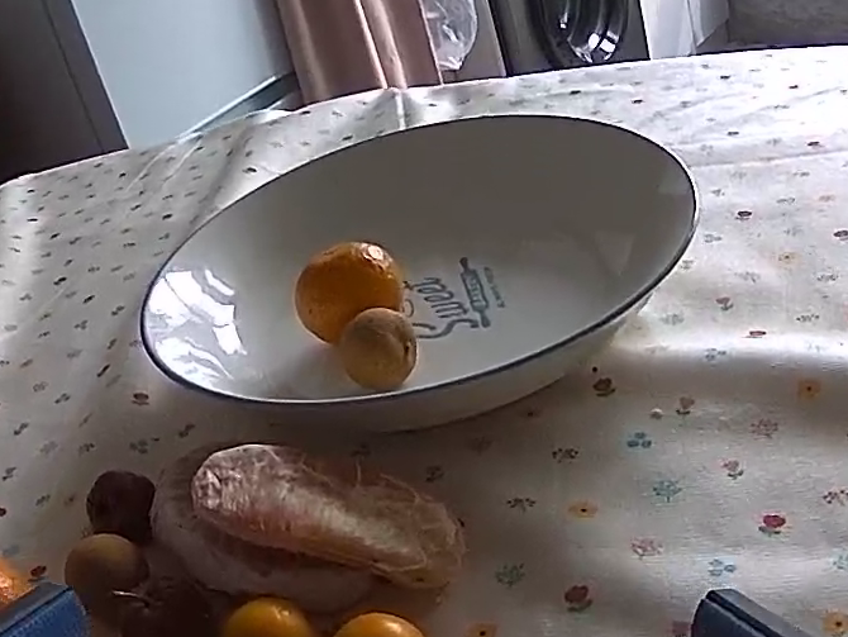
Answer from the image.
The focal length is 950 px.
Would turning the camera to the right make the white bowl seen at (611, 166) drift toward the edge of the frame?
Answer: no
Which side of the white bowl seen at (611, 166) would you tap to send it toward the middle of the picture, left or right?
Answer: right
